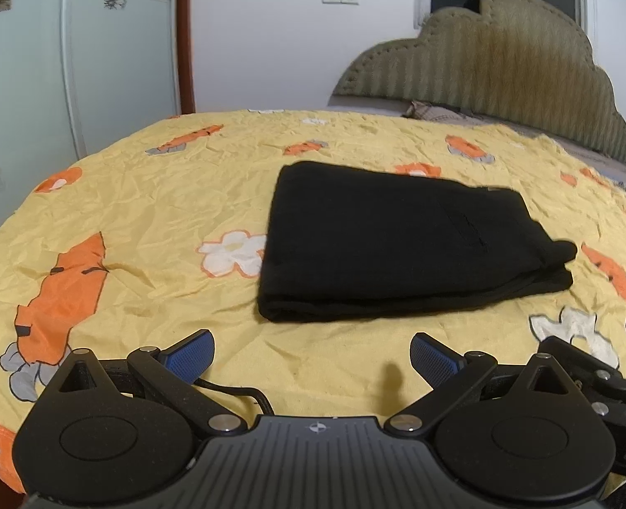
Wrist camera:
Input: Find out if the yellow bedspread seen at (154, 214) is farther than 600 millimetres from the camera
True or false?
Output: False.
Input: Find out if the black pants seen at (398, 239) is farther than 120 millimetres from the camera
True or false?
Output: True.
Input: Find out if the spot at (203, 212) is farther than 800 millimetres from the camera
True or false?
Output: False.
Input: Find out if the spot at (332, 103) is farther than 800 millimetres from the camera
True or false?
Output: True.
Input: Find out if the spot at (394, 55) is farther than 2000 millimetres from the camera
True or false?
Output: False.
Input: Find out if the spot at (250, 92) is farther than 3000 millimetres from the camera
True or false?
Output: False.
